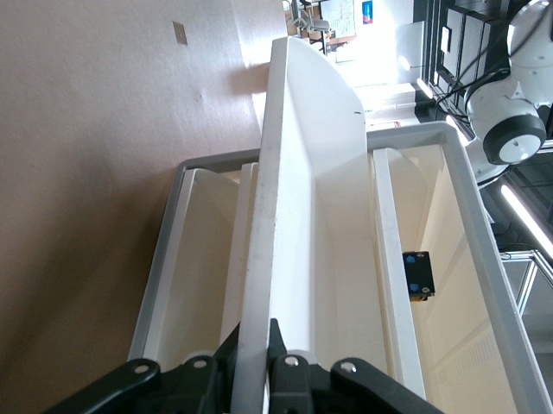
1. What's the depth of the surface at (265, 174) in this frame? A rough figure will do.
7 inches
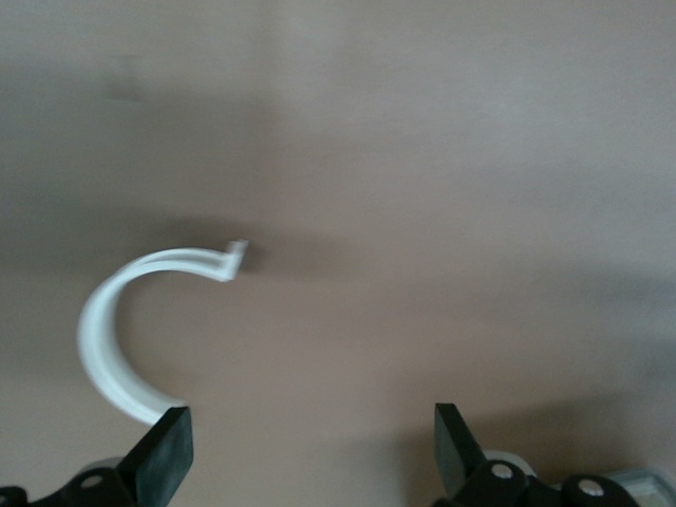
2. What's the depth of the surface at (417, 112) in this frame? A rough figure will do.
12 inches
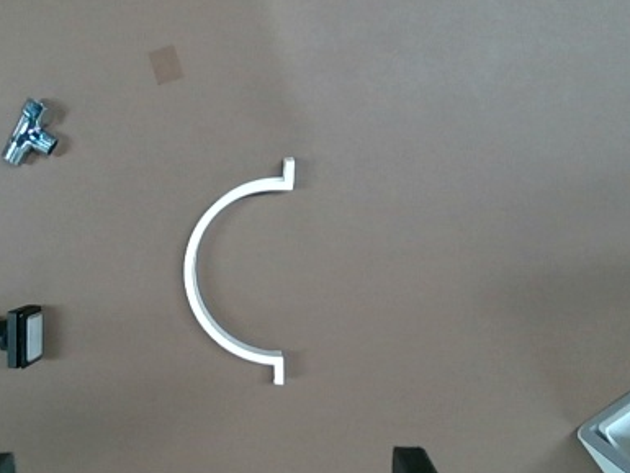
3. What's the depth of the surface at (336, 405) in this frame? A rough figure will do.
23 inches
